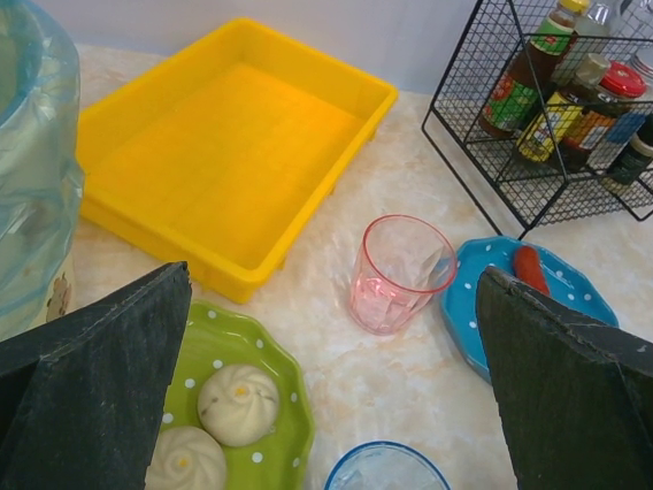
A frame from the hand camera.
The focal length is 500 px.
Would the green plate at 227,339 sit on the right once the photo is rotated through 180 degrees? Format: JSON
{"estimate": "yes"}
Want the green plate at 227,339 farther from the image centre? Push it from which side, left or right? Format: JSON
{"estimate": "right"}
